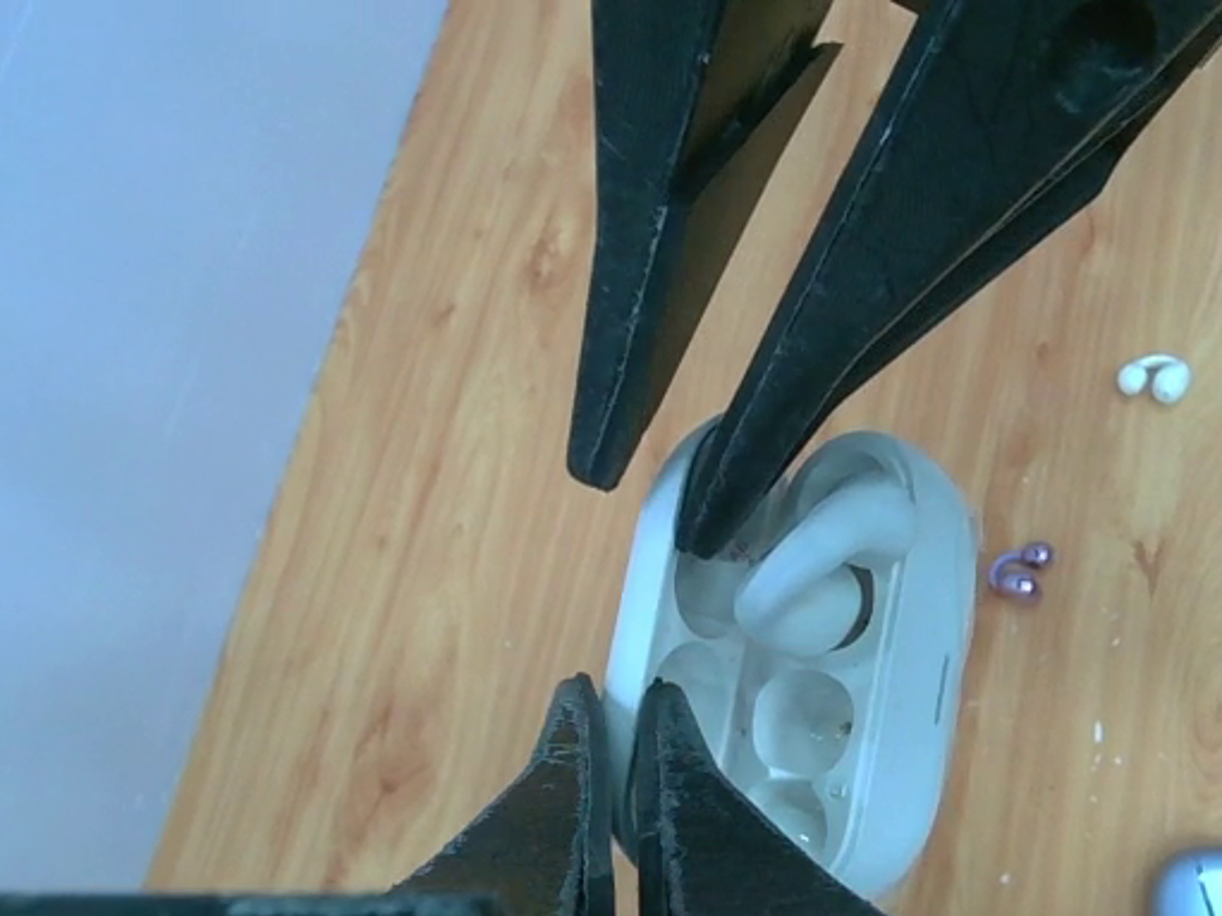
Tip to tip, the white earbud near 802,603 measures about 0.027 m.
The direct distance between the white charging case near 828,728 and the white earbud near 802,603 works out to 0.018 m.
